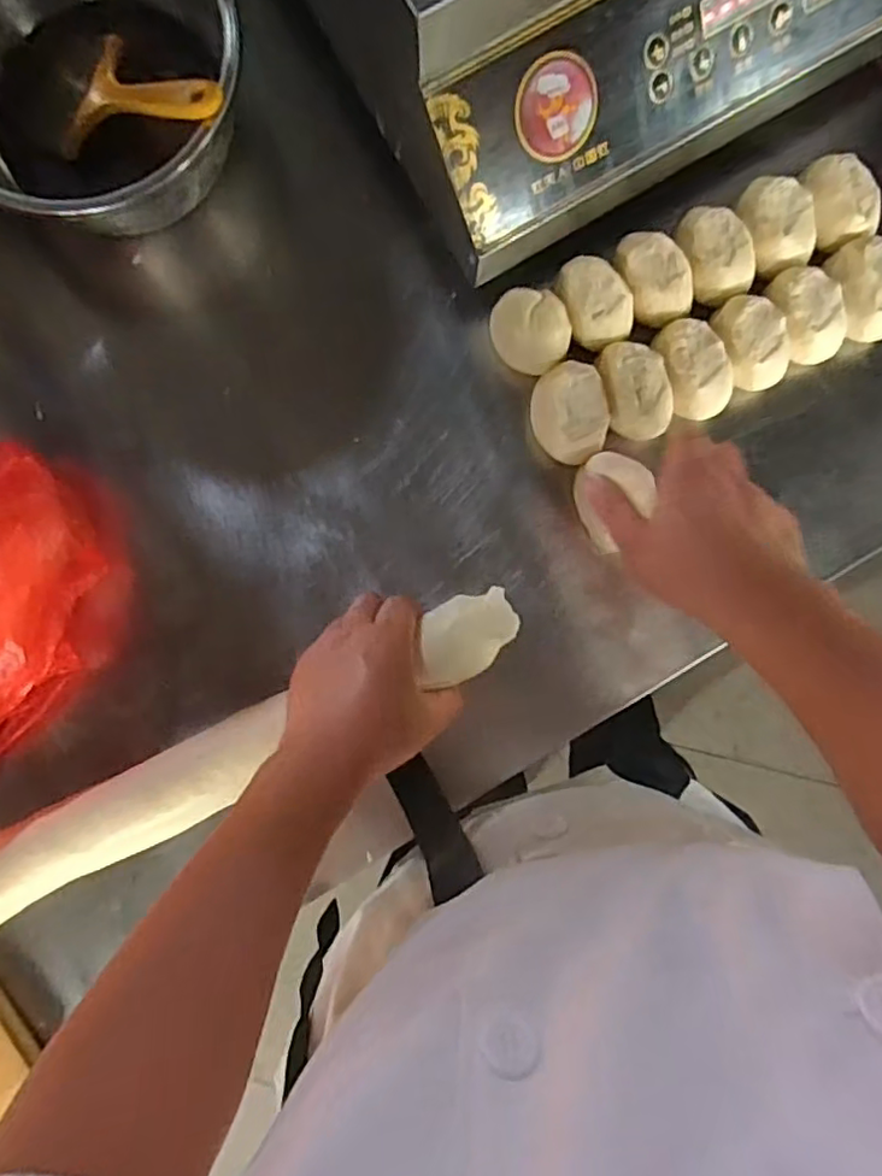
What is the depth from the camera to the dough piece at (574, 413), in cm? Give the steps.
Opposite edges: (569, 360), (569, 466)
Physical size across the view ≈ 7.9 cm
Size in the image = 466 − 360 = 106 px
Focal length ≈ 690 px
Distance = focal length × physical size / size in the image = 690 × 7.9 / 106 = 51.4 cm
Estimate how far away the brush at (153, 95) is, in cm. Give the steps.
Opposite edges: (97, 62), (221, 113)
Physical size across the view ≈ 8.8 cm
Size in the image = √((221 − 97)² + (113 − 62)²) = 134 px
Distance = focal length × physical size / size in the image = 690 × 8.8 / 134 = 45.3 cm
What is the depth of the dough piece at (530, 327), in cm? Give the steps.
Opposite edges: (530, 288), (530, 377)
Physical size across the view ≈ 6.5 cm
Size in the image = 377 − 288 = 89 px
Distance = focal length × physical size / size in the image = 690 × 6.5 / 89 = 50.4 cm
